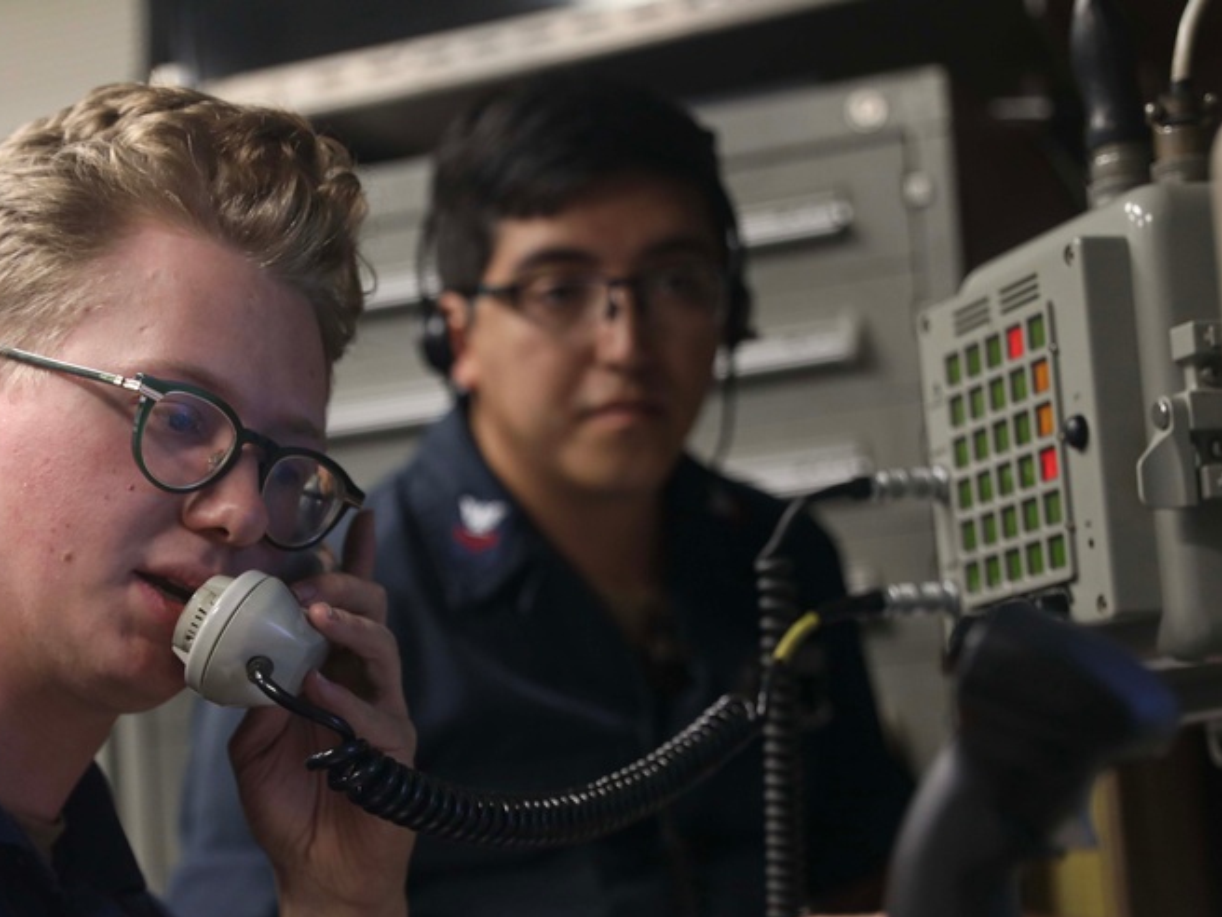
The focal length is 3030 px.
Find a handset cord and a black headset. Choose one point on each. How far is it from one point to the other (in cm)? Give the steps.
Handset cord: pixel (606, 791), depth: about 159.8 cm
Black headset: pixel (438, 321), depth: about 200.6 cm
Difference in the image plane: about 30.2 cm
Depth difference = 200.6 - 159.8 = 40.8 cm
Total distance = sqrt(difference in the image plane^2 + depth difference^2) = sqrt(30.2^2 + 40.8^2) = 50.8 cm
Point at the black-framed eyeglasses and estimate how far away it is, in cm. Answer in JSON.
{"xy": [213, 450], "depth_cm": 139.0}
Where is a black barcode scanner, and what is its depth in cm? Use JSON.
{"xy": [984, 850], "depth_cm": 106.4}
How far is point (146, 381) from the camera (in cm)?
138.4
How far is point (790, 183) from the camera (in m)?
2.174
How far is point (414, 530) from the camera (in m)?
1.958
